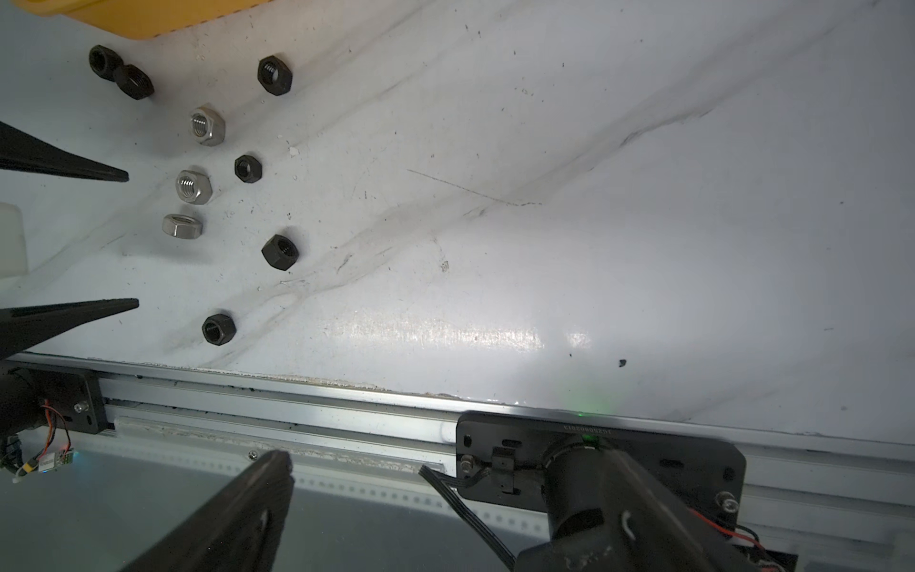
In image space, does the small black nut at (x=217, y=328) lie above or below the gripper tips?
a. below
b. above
b.
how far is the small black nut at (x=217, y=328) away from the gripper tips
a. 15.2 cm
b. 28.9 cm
b.
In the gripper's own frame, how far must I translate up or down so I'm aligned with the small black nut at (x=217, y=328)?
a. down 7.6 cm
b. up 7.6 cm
a.
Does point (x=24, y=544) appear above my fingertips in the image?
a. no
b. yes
a.
